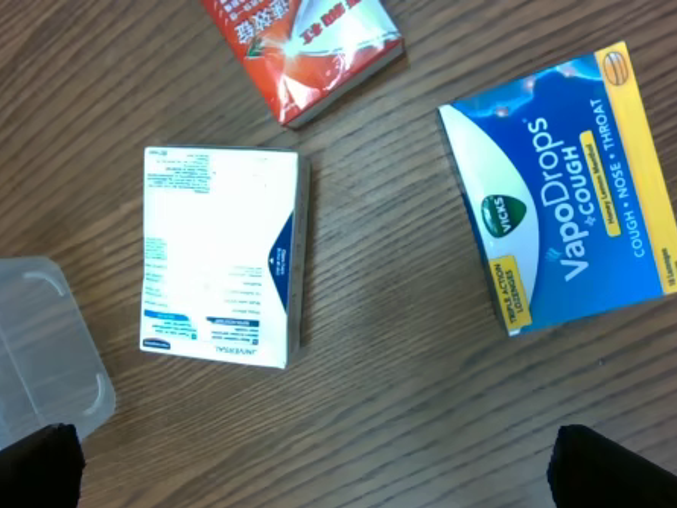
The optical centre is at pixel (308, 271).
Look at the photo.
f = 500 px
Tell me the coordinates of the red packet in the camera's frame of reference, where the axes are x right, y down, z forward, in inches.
(0.0, -4.2, 9.1)
